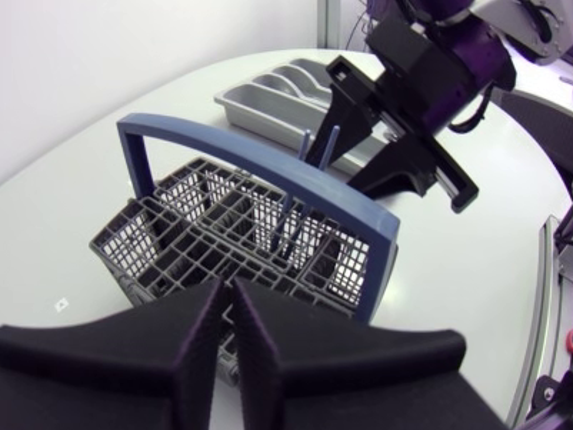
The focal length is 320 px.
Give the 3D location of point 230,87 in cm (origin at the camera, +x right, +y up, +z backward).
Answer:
(-10.0, 24.1, -57.5)

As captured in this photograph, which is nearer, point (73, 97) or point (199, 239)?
point (199, 239)

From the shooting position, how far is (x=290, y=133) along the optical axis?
493 millimetres

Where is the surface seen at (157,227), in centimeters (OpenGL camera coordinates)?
(-11.4, -1.2, -27.1)

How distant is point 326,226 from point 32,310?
367 mm

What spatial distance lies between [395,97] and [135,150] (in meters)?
0.201

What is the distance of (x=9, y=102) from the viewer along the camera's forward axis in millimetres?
423

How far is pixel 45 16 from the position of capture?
1.318 ft

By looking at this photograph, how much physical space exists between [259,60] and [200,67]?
6.78 inches

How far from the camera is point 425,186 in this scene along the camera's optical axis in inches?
8.40

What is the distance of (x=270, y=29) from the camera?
101.8 centimetres

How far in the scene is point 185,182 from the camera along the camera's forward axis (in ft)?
0.997

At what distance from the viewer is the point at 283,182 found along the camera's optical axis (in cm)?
15.5

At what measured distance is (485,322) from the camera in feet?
1.060

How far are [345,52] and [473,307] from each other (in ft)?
2.731

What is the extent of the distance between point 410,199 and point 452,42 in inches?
11.67

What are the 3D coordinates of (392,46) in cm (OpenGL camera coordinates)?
(6.6, 9.6, -16.5)

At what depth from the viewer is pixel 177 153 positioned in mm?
527

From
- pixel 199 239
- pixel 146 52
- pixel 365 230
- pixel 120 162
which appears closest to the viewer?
pixel 365 230

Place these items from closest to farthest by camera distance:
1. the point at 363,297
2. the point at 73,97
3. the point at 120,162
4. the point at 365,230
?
the point at 365,230
the point at 363,297
the point at 120,162
the point at 73,97

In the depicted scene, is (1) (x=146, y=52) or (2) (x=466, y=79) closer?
(2) (x=466, y=79)

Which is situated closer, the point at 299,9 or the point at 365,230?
the point at 365,230

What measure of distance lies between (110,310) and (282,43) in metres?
1.118
